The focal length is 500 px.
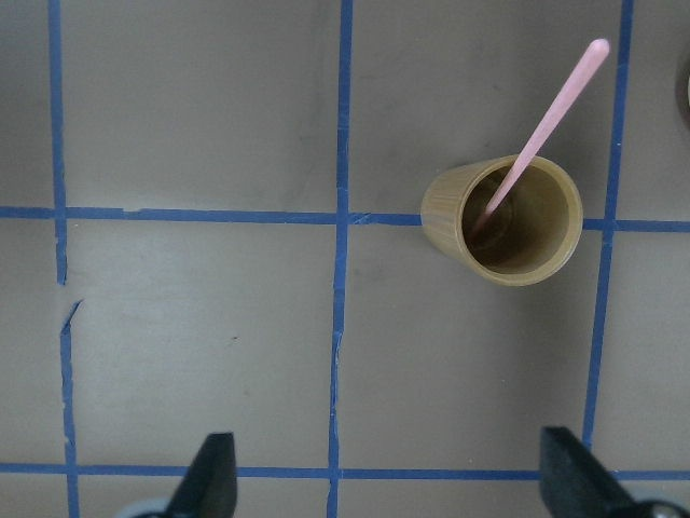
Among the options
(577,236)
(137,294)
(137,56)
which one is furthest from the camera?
(137,294)

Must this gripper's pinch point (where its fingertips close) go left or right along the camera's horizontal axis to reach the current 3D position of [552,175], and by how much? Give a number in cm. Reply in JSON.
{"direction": "right", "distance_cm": 11.6}

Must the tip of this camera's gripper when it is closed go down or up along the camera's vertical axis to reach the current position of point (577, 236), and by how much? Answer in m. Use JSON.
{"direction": "up", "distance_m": 0.072}

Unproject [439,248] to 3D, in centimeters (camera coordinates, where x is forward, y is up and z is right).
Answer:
(42.7, 0.9, 7.8)

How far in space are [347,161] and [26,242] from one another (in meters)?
0.288

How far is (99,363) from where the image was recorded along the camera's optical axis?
0.452m

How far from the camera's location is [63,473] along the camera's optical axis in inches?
18.33

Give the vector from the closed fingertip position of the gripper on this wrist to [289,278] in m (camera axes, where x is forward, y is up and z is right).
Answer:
(0.283, 0.040, -0.063)

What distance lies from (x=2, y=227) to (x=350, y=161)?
0.308 meters

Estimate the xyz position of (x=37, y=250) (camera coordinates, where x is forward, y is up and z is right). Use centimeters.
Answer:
(43.7, 0.7, -27.1)

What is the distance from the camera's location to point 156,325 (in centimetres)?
44.8

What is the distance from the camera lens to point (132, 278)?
1.448 feet

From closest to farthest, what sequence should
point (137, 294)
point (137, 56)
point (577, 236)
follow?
point (577, 236) < point (137, 56) < point (137, 294)

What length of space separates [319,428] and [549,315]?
9.19 inches

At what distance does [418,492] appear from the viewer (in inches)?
18.66

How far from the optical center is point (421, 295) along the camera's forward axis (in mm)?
448

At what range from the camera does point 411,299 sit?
448 millimetres

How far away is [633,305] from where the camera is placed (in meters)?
0.453

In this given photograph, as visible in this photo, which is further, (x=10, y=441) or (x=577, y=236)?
(x=10, y=441)

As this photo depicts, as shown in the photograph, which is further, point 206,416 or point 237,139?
point 206,416

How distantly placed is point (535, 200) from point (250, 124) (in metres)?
0.237

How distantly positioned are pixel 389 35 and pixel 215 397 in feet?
1.154

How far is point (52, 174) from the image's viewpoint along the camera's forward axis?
42.8 cm

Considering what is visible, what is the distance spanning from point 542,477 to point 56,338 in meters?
0.439

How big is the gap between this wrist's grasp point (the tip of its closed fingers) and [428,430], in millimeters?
328

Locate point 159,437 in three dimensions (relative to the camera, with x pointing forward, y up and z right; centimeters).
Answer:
(46.2, -16.5, -17.4)

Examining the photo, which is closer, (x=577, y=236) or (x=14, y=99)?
(x=577, y=236)
